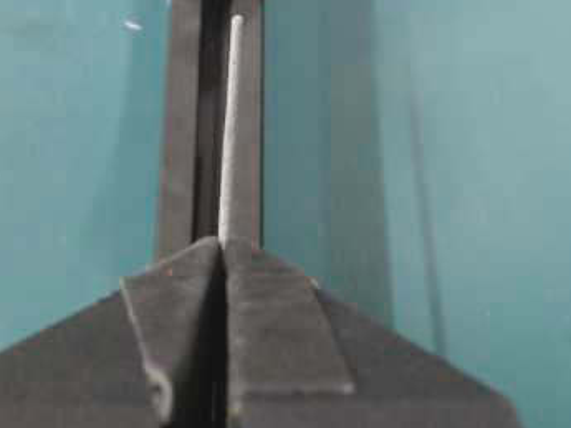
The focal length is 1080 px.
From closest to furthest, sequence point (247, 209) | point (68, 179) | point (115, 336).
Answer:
point (115, 336) < point (247, 209) < point (68, 179)

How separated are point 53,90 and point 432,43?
0.092 meters

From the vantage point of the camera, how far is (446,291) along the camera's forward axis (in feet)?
0.754

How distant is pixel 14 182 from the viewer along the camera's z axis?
242mm

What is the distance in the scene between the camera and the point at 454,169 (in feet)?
0.808

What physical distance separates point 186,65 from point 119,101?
1.77 inches

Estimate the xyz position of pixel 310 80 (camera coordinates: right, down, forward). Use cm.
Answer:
(0.6, -3.2, 25.8)

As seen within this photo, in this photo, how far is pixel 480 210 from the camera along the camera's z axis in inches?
9.47

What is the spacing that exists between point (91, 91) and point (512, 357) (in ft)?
0.376

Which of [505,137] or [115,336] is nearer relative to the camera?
[115,336]

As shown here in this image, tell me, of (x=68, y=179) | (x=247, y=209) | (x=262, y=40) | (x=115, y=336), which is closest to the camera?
(x=115, y=336)

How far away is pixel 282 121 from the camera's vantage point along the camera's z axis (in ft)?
0.827

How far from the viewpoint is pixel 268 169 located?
0.804ft

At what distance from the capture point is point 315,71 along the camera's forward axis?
0.260 meters

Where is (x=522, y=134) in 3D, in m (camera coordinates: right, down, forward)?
(0.055, -0.018, 0.251)

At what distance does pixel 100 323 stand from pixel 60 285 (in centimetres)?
12.6

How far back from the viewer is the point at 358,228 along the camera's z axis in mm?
237

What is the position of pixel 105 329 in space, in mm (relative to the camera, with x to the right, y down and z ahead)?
(-18, 11, 104)

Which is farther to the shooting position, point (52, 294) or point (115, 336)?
point (52, 294)

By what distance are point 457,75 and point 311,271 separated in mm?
65

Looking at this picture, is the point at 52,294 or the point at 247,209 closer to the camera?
the point at 247,209

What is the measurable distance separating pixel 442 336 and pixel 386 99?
0.062 meters

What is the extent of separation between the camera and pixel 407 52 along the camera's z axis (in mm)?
264
